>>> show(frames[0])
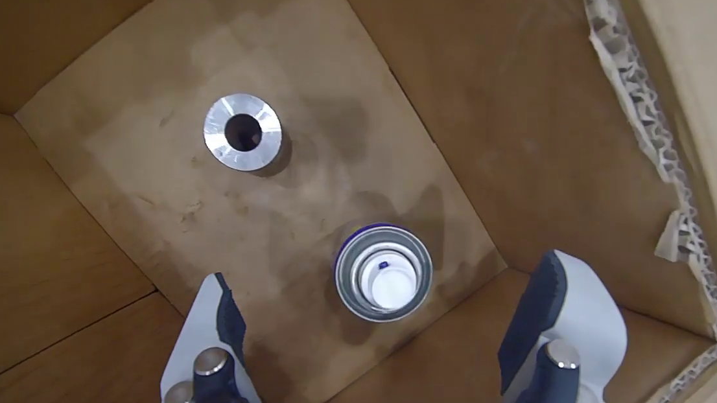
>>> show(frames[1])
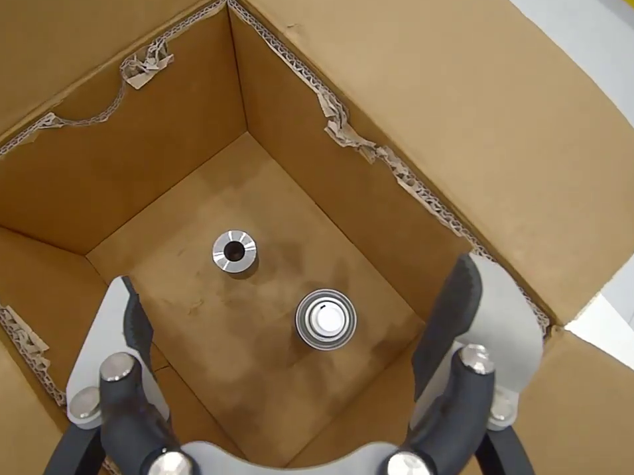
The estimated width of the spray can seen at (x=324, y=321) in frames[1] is 4.4cm.
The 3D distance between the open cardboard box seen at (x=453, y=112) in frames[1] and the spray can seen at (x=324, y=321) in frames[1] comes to 15.8cm.
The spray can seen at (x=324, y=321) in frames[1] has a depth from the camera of 22.1cm.
